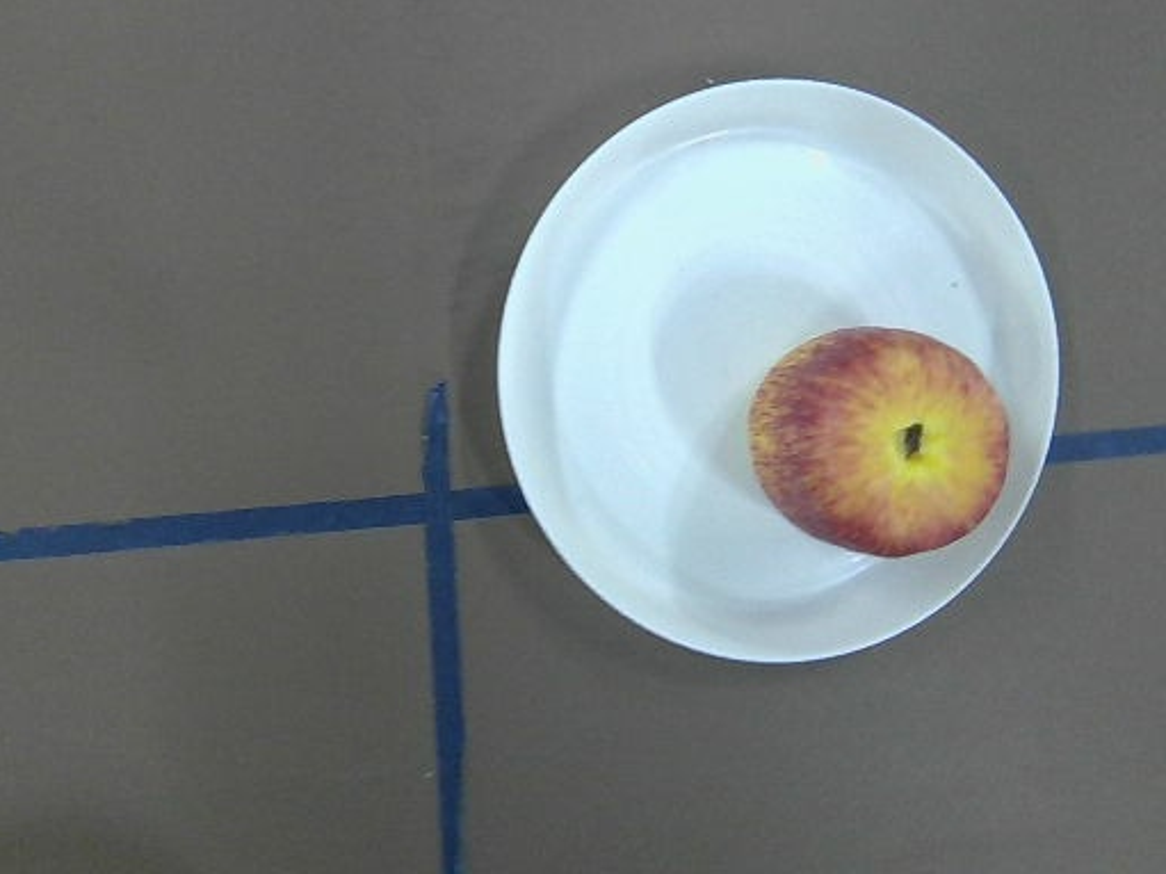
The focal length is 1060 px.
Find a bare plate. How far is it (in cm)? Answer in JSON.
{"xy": [765, 213], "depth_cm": 35.3}
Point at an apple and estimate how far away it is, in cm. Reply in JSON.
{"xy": [881, 439], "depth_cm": 29.5}
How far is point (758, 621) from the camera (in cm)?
34.3
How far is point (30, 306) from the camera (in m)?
0.336
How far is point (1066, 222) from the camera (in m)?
0.371
